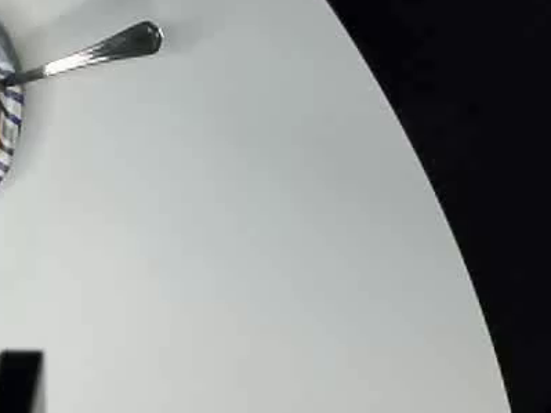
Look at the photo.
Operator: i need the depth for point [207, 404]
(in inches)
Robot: 29.2
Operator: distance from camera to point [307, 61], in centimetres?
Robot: 69.4
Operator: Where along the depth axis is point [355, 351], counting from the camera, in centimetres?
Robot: 75.2
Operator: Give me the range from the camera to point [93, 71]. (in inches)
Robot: 26.4
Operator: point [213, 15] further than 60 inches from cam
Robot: No.
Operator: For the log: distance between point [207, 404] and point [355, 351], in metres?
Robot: 0.115
